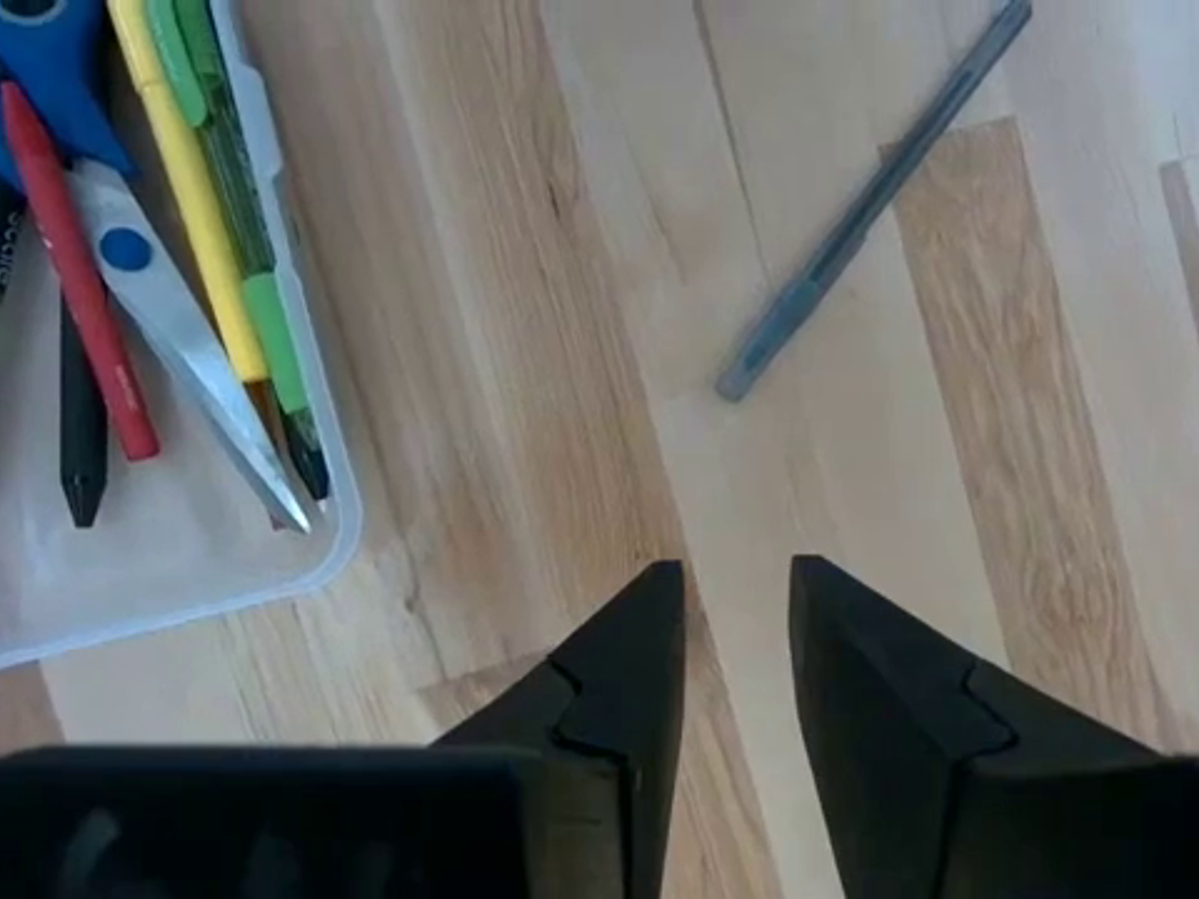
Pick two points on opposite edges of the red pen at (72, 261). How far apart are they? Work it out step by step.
True span ≈ 9.1 cm
Endpoints: (12, 83), (140, 459)
Span in the image = sqrt((140 - 12)^2 + (459 - 83)^2) = 397 px
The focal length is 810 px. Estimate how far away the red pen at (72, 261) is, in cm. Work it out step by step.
Depth = focal length * true span / span in the image = 810 * 9.1 / 397 = 18.6 cm
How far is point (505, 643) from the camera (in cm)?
22.9
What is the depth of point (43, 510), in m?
0.209
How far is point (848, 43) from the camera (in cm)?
24.1
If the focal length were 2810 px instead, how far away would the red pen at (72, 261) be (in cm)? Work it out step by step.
Depth = focal length * true span / span in the image = 2810 * 9.1 / 397 = 64.4 cm
